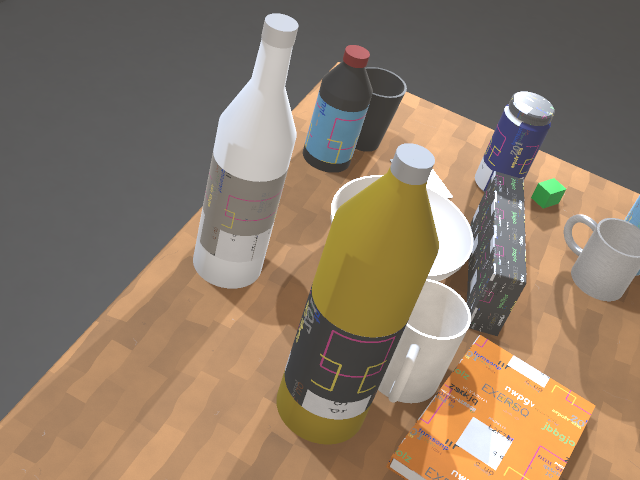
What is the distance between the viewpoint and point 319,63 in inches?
124.41

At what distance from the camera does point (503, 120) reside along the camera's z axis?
112.3 centimetres

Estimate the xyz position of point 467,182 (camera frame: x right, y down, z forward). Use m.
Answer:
(0.198, -0.077, 1.195)

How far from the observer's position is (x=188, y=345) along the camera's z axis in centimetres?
88.3

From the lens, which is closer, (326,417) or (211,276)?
(326,417)

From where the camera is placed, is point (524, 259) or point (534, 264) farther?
point (534, 264)

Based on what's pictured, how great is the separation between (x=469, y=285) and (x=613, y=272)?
6.85 inches

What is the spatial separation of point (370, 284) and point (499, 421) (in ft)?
0.896

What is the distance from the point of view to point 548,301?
1056 mm

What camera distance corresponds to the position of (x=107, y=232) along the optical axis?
230.6 cm

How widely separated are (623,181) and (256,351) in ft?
8.011

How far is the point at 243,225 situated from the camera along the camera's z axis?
891 mm

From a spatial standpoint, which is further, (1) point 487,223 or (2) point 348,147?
(2) point 348,147

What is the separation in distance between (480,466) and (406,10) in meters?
3.016

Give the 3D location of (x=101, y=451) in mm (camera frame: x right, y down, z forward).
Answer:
(-190, 184, 775)

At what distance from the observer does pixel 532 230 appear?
1150 mm

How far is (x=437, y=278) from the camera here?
38.42 inches
